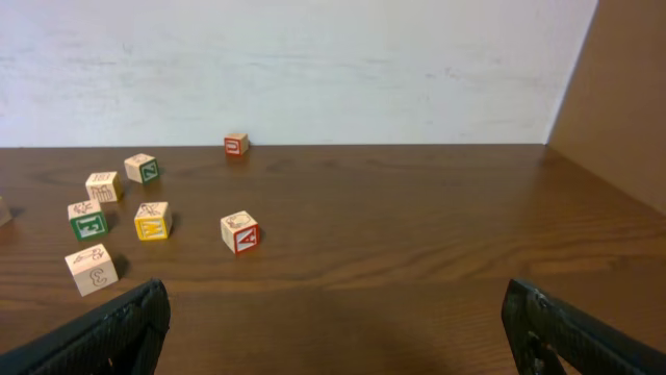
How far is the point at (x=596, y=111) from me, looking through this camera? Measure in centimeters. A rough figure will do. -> 58cm, roughly.
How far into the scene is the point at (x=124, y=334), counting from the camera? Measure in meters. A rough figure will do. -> It's about 0.07m away.
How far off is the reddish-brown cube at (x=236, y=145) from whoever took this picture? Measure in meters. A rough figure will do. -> The depth is 0.56m.
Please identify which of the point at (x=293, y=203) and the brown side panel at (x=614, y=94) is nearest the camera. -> The point at (x=293, y=203) is closest.
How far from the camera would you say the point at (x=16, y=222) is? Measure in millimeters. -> That's 386mm.
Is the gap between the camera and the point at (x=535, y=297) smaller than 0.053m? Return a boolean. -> False
